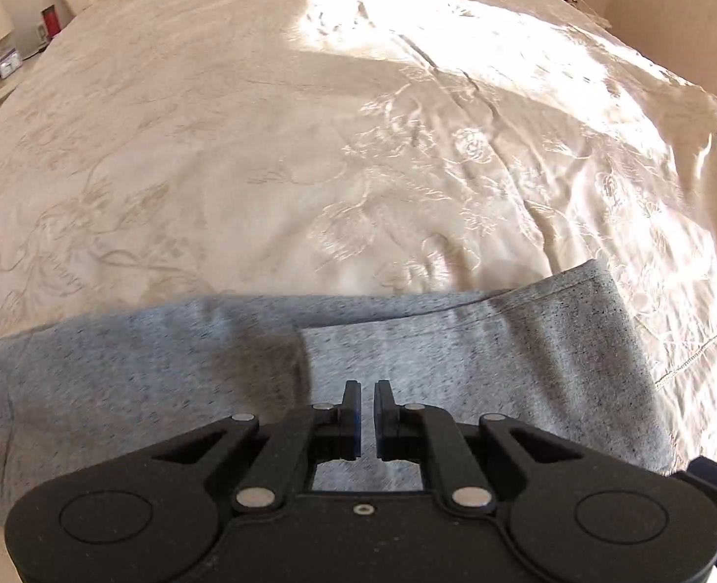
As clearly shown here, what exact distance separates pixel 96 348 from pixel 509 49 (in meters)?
0.752

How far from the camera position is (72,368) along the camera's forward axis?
19.7 cm

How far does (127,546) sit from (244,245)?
0.256 metres

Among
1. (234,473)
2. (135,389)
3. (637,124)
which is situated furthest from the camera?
(637,124)

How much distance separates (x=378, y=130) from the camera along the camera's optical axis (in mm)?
359

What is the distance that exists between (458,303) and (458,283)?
0.019m

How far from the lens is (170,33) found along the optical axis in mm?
548

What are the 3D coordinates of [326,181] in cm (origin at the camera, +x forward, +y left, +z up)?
(31.6, 2.8, 9.7)

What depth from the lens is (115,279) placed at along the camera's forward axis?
10.14 inches

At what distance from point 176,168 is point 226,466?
1.095ft

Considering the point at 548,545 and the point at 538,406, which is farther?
the point at 538,406

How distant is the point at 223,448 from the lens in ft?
0.247

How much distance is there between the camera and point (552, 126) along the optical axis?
39.9cm

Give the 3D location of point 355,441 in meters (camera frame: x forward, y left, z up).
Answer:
(0.097, 0.001, -0.042)

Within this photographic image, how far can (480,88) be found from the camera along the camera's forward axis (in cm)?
42.7

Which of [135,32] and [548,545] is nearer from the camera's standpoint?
[548,545]

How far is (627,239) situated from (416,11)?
0.667 metres

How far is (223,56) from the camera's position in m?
0.463

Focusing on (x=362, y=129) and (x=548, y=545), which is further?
(x=362, y=129)

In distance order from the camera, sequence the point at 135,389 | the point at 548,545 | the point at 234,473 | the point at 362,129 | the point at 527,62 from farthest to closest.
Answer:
the point at 527,62 > the point at 362,129 > the point at 135,389 > the point at 234,473 > the point at 548,545

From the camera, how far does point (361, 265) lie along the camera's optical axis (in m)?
0.274

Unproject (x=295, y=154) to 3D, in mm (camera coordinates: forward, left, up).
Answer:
(333, 60, 132)

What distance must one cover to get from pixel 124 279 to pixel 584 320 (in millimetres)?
360
